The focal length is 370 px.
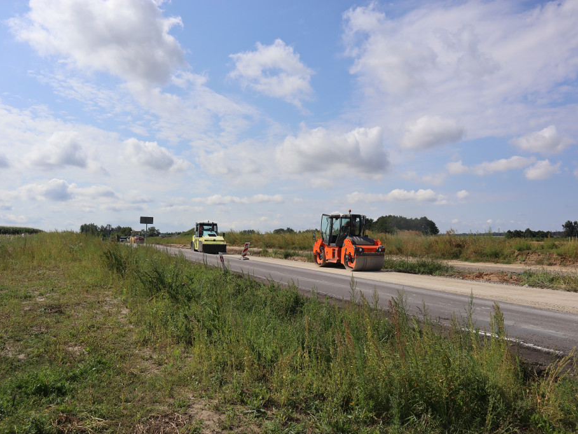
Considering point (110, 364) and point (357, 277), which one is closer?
point (110, 364)

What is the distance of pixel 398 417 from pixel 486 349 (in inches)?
63.4

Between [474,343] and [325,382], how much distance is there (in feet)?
6.05

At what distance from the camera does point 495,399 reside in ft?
12.5

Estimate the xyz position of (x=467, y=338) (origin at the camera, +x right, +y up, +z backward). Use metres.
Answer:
(2.46, -1.69, -5.17)

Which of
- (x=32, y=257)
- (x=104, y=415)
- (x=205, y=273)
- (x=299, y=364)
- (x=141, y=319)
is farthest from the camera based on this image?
(x=32, y=257)

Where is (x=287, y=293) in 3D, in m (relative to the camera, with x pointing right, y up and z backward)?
(-0.03, -1.67, -8.14)

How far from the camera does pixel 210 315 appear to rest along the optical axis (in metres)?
6.52

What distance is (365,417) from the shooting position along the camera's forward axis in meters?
3.73

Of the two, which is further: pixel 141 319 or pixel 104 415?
pixel 141 319

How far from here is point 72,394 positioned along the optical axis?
4.18 meters

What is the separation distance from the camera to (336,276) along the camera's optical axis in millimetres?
14868

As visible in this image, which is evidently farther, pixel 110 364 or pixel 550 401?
pixel 110 364

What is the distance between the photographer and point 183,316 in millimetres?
6729

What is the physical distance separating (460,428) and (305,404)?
1.55 metres

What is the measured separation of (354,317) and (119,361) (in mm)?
3412

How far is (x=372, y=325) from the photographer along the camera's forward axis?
5395 mm

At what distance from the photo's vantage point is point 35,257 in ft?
47.3

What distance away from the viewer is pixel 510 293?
11.4 meters

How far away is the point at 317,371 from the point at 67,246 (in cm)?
1590

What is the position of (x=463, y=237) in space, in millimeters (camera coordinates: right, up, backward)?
(10863, -1269, -23373)

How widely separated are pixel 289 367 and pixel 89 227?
2034 cm

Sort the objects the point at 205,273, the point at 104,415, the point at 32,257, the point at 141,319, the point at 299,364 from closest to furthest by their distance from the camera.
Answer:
the point at 104,415 < the point at 299,364 < the point at 141,319 < the point at 205,273 < the point at 32,257
